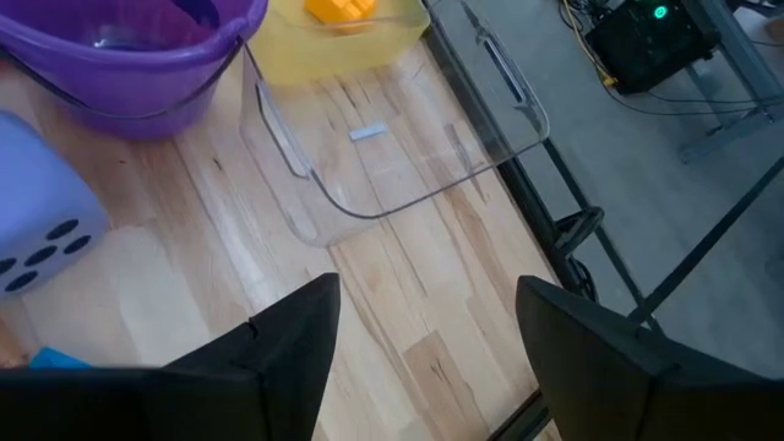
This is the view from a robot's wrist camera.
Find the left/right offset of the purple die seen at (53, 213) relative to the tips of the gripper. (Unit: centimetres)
Left: 19.2 cm

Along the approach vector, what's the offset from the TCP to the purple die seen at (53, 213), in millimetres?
103 mm

